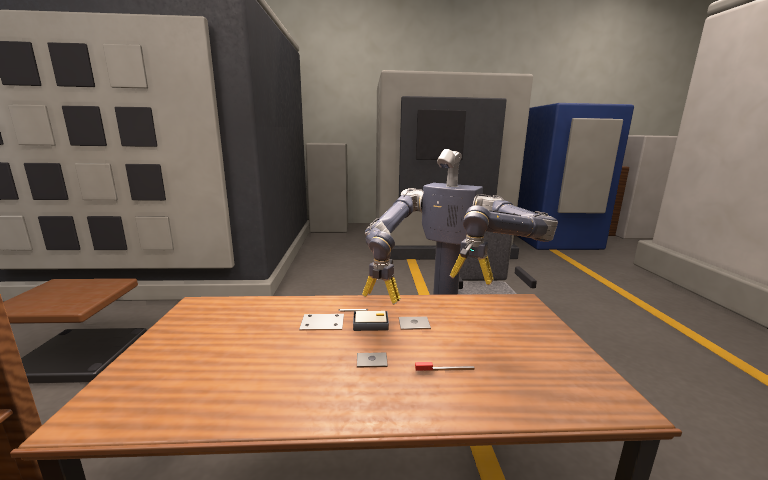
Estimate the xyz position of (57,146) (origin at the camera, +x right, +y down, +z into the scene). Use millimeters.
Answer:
(-2857, -818, 3105)

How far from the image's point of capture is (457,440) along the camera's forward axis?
38.00 inches

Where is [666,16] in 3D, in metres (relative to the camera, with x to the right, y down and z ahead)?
(4.893, -3.871, 6.146)

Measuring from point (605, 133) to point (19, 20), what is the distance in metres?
6.254

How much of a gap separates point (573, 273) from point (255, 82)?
13.847ft

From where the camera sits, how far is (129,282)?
8.997 feet

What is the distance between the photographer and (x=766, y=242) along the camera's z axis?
331.3 cm

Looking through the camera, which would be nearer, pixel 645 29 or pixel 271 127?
pixel 271 127

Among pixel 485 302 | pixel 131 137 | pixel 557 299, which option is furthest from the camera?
pixel 557 299

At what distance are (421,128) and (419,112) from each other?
0.188 metres

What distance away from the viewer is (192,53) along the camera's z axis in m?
2.957

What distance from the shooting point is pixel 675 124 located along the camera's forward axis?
6679mm

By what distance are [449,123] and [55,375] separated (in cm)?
430.3

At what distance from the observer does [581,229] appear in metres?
5.309

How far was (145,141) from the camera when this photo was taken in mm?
3112

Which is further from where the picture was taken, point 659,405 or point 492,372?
point 659,405

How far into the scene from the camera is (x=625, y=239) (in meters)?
6.046

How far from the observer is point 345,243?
5577 millimetres

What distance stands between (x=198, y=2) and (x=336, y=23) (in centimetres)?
345.6

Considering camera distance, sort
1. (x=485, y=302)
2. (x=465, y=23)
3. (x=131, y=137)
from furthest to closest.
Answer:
(x=465, y=23), (x=131, y=137), (x=485, y=302)

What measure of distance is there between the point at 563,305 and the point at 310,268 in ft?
9.594

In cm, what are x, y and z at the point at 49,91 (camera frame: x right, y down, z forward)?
(-281.0, -124.8, 298.1)

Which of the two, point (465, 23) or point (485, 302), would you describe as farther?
point (465, 23)
